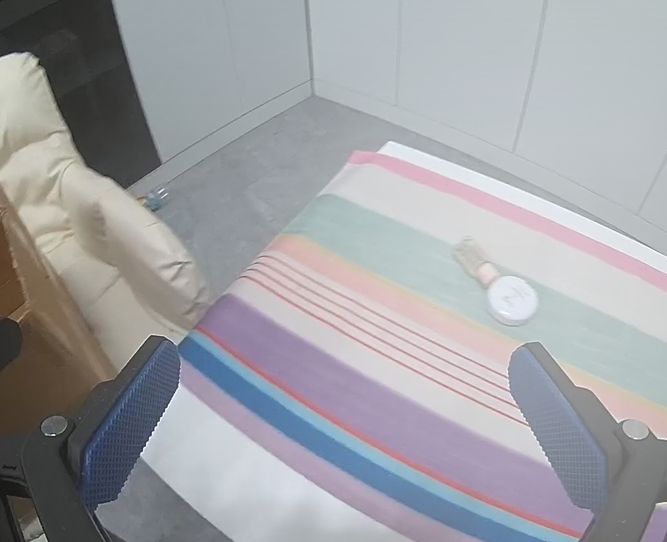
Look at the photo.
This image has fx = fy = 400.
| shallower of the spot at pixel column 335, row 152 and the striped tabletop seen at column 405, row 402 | The striped tabletop seen at column 405, row 402. |
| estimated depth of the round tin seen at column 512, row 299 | 38.7 cm. |
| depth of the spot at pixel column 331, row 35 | 132.8 cm. |
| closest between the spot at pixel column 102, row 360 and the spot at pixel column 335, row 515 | The spot at pixel column 335, row 515. |
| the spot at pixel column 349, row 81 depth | 143.3 cm. |
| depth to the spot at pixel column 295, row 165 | 130.2 cm. |
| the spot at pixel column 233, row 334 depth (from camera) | 39.7 cm. |
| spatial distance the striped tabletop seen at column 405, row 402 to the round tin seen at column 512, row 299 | 15.6 cm. |
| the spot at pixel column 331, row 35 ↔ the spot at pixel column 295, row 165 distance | 55.8 cm. |
